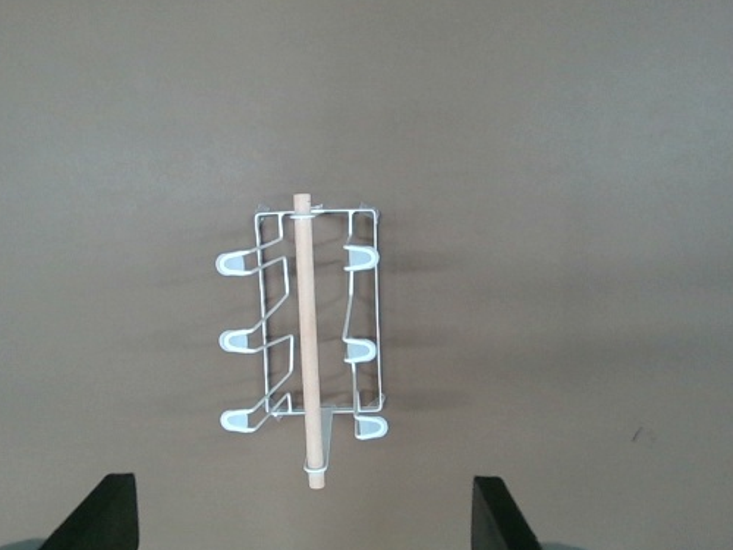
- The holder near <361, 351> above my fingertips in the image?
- Yes.
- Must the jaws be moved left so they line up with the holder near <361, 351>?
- No.
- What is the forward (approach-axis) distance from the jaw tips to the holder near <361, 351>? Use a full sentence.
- The remaining forward travel before the fingers are even with the holder near <361, 351> is 31.8 centimetres.
